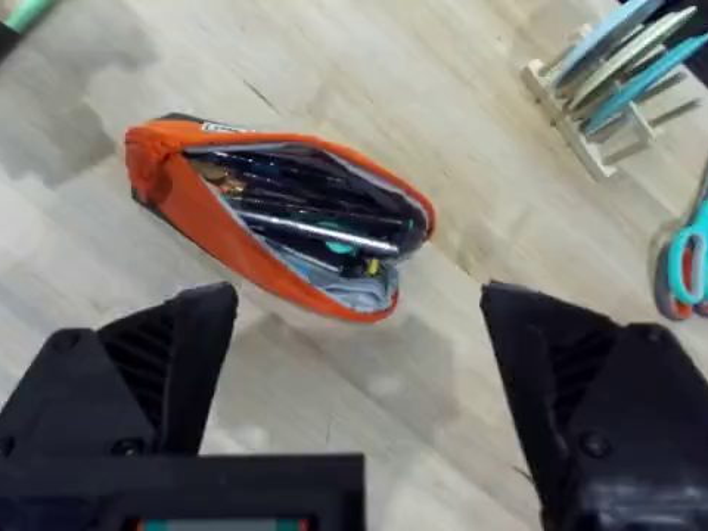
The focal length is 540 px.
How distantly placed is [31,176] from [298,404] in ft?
0.882

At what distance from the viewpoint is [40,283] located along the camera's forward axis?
0.402 m

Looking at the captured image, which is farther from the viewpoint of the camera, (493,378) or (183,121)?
(493,378)

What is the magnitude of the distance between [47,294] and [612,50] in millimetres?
468

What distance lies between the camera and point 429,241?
0.467 meters

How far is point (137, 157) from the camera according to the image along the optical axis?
0.355 metres

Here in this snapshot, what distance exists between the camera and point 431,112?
0.477m

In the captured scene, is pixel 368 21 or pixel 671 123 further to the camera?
pixel 671 123

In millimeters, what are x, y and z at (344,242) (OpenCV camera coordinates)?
(-7, -17, 405)

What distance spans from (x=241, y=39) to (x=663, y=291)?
44.2 centimetres

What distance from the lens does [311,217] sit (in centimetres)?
40.6

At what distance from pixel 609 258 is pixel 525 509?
23.7 cm

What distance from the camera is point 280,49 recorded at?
0.453 metres

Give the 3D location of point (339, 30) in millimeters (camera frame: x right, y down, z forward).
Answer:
(-12, -204, 465)

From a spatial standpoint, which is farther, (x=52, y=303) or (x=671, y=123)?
(x=671, y=123)

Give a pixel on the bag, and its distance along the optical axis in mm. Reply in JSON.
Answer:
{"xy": [196, 192], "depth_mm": 346}

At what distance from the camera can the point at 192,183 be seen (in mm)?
341

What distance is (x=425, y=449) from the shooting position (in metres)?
0.452
